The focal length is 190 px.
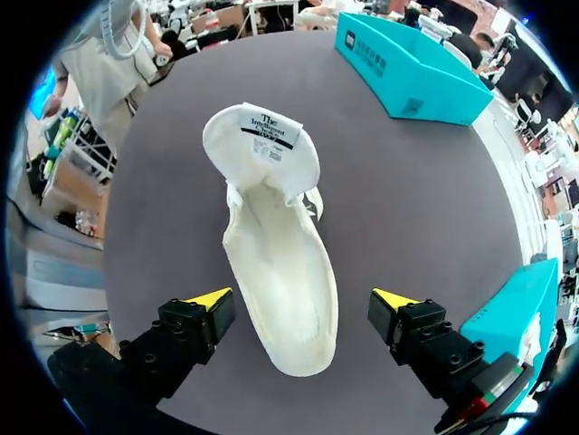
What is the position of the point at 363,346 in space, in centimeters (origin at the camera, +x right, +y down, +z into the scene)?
(8.1, 16.4, 20.6)

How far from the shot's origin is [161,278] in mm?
223

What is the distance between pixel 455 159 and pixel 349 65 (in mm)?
350

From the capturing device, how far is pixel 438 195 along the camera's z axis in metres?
0.266

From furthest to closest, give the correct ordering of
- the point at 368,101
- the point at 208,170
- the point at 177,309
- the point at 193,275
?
the point at 368,101 → the point at 208,170 → the point at 193,275 → the point at 177,309

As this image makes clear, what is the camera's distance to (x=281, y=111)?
0.306 m

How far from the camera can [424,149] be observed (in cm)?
29.1

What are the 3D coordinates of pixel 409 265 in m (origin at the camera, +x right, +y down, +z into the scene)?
(0.151, 0.060, 0.236)

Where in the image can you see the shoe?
[276,246]

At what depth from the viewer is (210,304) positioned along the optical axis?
0.082 meters

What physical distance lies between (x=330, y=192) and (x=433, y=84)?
11.30 inches

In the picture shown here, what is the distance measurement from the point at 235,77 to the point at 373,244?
1.563 feet

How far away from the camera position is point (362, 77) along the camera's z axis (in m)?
0.342

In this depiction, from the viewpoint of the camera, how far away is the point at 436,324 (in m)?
0.059

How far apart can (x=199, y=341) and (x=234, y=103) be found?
0.398 m

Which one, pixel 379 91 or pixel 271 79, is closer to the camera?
pixel 379 91

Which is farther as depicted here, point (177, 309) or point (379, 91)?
point (379, 91)

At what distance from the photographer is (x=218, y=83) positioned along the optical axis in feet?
1.121
